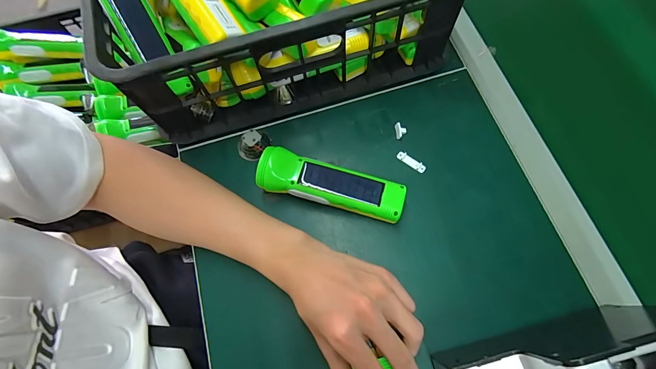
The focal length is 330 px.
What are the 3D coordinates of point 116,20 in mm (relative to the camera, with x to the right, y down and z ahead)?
(-222, -171, 345)

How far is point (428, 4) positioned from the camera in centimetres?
34.1

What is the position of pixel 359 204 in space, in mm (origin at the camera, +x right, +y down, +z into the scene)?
(34, 22, 352)

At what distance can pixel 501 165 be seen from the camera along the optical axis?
1.266 feet

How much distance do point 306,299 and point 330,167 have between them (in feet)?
0.464

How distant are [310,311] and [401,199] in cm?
14.8

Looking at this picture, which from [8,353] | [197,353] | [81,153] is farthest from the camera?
[197,353]

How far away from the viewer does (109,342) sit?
0.339 metres

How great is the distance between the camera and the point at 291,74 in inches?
14.75

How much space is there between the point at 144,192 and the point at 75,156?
6.6cm

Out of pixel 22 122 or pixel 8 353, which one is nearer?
pixel 8 353

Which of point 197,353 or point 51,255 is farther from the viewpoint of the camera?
point 197,353

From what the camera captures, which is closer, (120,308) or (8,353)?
(8,353)

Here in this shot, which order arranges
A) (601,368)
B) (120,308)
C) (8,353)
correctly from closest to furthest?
(601,368)
(8,353)
(120,308)

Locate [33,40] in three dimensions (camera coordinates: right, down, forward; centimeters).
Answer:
(-55.5, -27.0, 62.1)

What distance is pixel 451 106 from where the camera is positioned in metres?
0.425

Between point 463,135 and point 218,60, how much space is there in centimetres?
29.4

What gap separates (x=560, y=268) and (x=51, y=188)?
19.38 inches

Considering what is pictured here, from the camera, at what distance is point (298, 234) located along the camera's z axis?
332 mm

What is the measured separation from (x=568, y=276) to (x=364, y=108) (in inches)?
11.46

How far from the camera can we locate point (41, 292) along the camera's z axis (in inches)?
11.15

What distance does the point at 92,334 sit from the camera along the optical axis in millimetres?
324

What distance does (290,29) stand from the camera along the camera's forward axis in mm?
309
